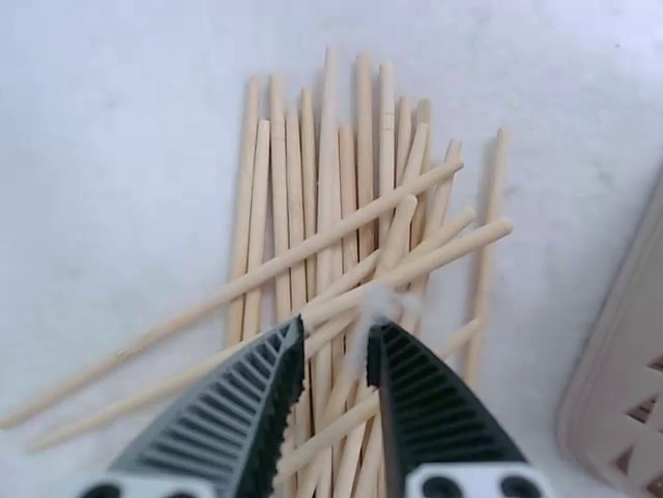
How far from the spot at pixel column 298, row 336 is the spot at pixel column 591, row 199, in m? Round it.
Close to 0.12 metres.
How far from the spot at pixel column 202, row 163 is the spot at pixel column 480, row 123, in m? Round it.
Close to 0.10 metres.
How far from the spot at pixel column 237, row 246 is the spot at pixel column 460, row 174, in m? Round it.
Close to 0.09 metres.
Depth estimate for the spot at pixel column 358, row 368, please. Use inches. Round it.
Estimated at 6 inches.
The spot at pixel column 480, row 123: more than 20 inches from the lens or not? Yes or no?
no
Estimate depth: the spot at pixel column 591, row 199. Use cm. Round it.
Around 17 centimetres.
